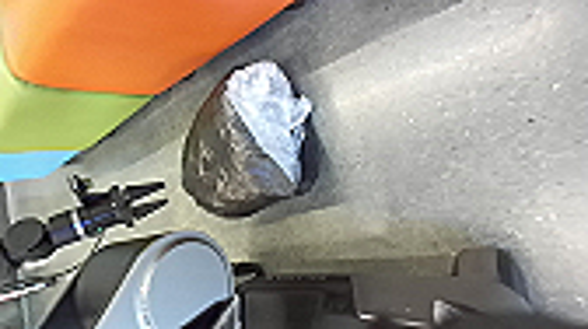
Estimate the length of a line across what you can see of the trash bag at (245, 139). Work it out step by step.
Physical size: about 32.9 cm
Opposite edges: (236, 216), (255, 64)
Apparent size = sqrt((255 - 236)^2 + (216 - 64)^2) = 153 px
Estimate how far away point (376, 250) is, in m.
0.66
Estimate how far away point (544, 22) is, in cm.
47.5
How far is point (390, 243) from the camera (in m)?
0.64
